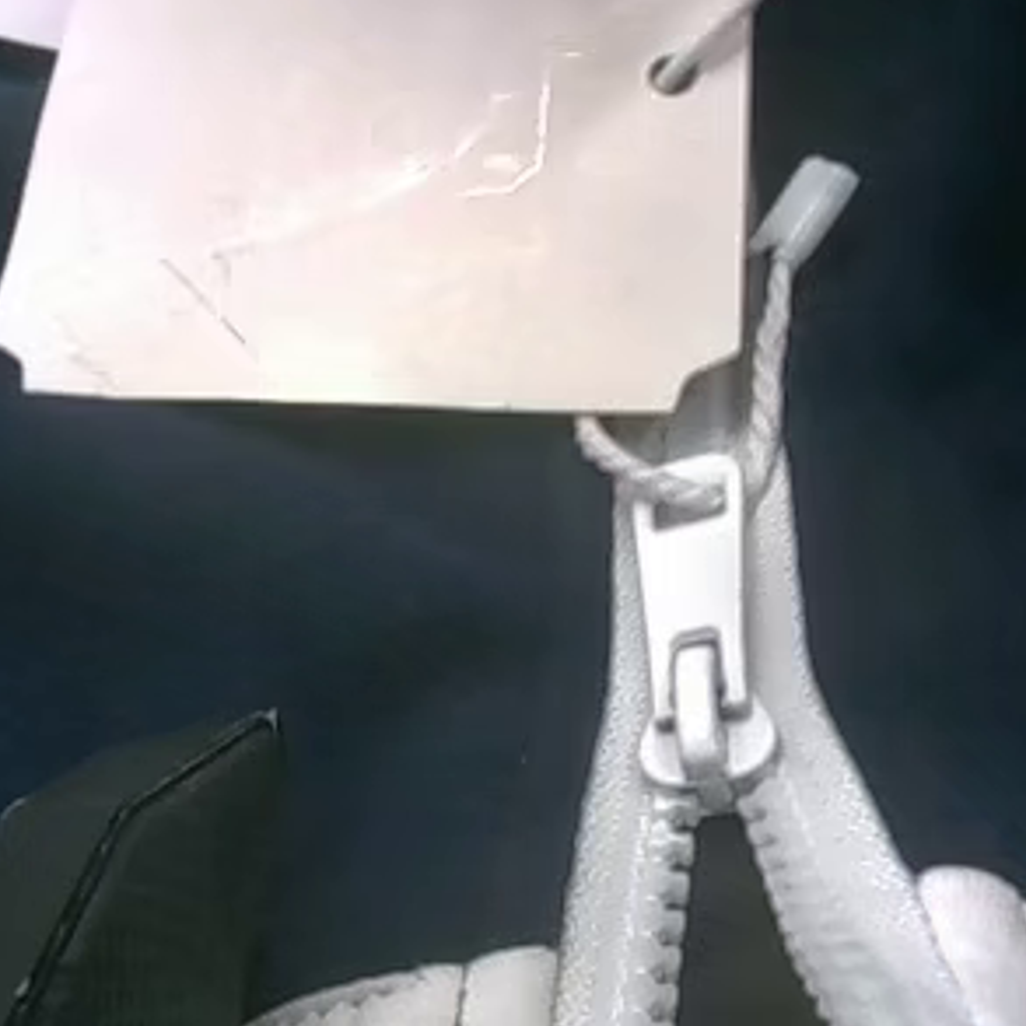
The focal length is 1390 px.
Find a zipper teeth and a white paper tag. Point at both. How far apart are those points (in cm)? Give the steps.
Zipper teeth: at (863, 1003), depth ≈ 9.0 cm
White paper tag: at (365, 159), depth ≈ 12.7 cm
Difference in the image plane ≈ 7.9 cm
Depth difference = 12.7 - 9.0 = 3.7 cm
Distance = √(difference in the image plane² + depth difference²) = √(7.9² + 3.7²) = 8.7 cm
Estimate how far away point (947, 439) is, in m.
0.118
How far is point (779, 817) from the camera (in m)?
0.099
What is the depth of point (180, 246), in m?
0.127
